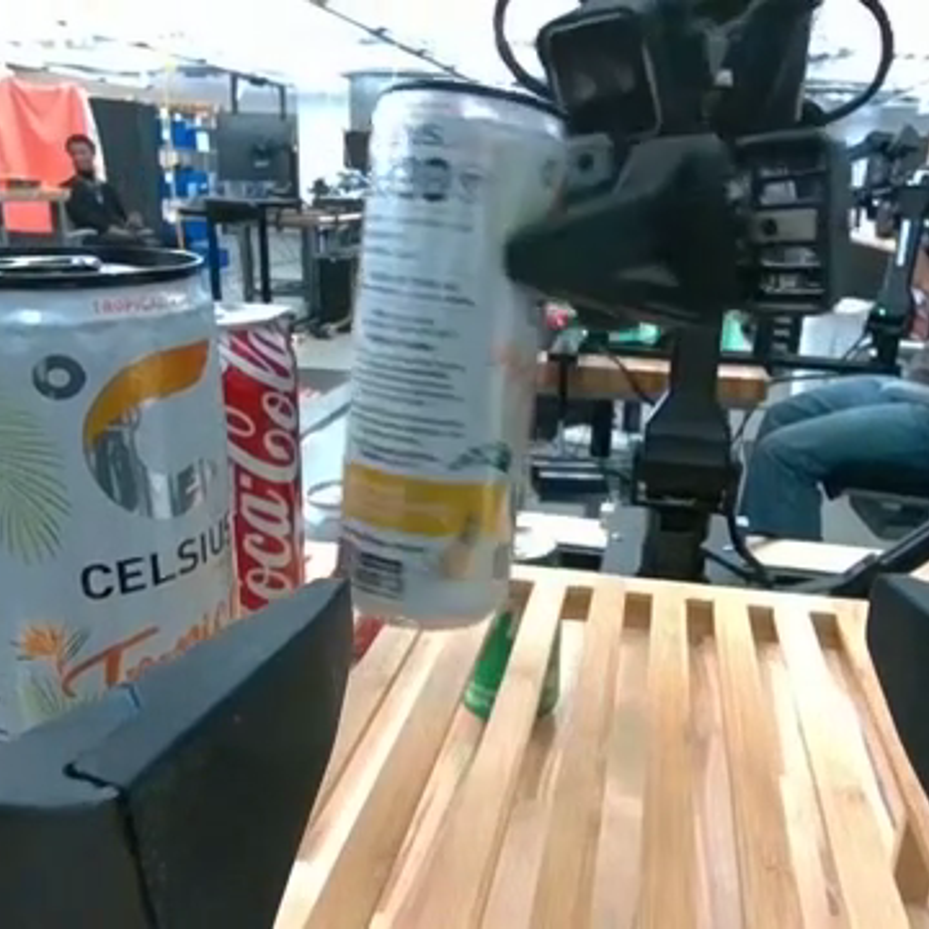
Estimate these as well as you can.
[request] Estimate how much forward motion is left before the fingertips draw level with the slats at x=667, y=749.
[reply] 5.3 in.
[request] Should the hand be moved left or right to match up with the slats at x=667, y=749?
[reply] Right.
